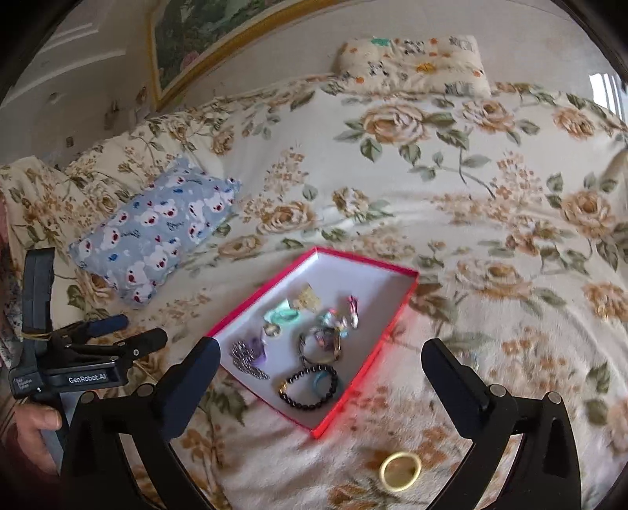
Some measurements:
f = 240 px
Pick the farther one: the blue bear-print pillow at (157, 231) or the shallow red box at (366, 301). The blue bear-print pillow.
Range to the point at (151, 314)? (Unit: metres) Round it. 0.46 metres.
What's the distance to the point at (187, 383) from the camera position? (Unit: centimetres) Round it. 7 centimetres.
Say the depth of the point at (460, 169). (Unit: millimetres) 476 millimetres.
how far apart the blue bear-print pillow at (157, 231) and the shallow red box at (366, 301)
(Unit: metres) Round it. 0.58 metres.
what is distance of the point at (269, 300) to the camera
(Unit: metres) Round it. 0.40 metres.
